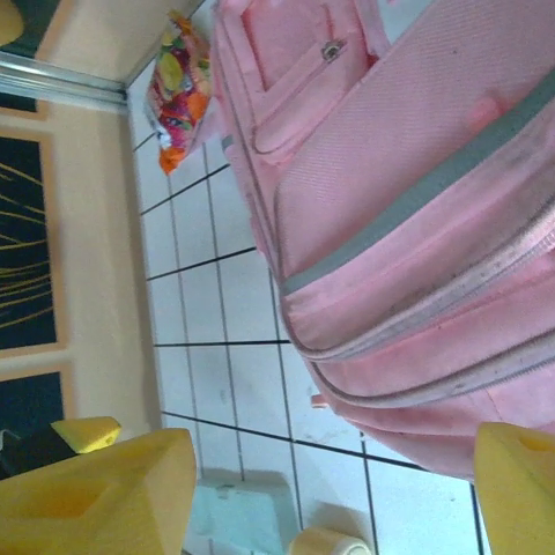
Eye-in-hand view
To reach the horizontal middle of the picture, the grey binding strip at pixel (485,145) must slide left.
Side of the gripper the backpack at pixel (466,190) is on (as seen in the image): right
